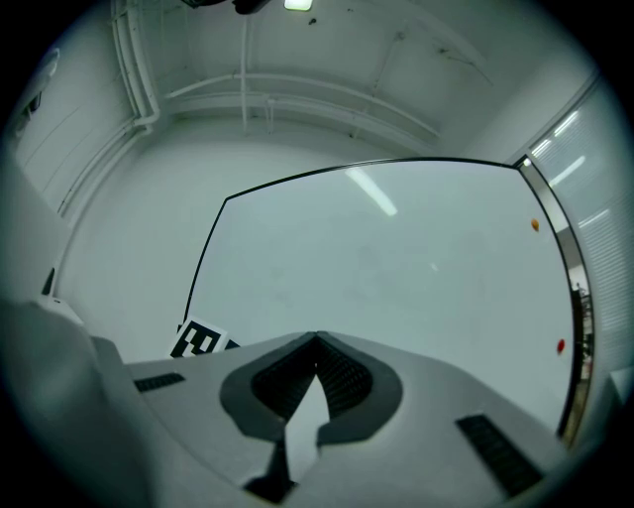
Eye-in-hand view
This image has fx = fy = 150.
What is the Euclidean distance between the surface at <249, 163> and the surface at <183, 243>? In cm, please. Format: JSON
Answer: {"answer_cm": 91.9}
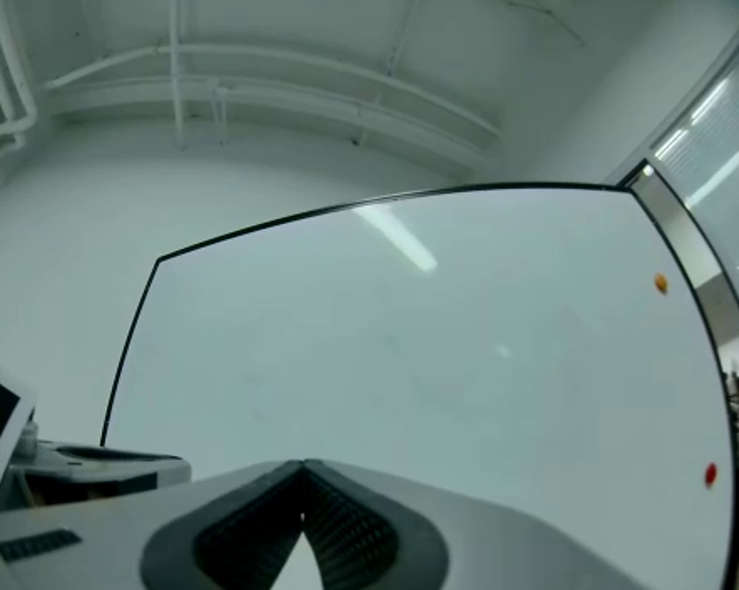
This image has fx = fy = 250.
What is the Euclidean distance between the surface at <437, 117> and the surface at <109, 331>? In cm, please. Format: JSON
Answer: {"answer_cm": 273.1}
